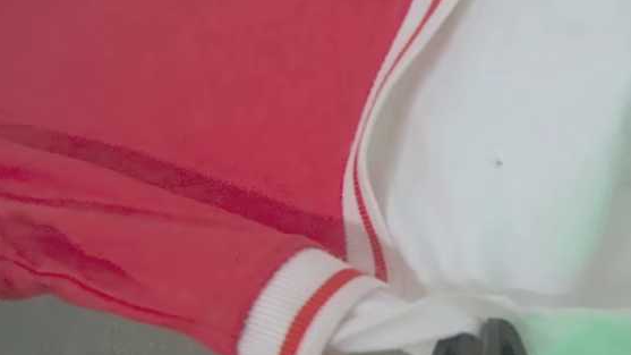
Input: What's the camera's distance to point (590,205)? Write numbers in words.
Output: thirteen centimetres
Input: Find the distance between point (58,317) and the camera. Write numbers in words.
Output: twenty-seven centimetres
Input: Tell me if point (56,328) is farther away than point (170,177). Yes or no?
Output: yes
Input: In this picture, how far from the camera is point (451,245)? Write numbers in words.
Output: fifteen centimetres
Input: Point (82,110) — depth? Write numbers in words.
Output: twenty-seven centimetres
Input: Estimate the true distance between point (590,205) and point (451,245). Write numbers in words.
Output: four centimetres
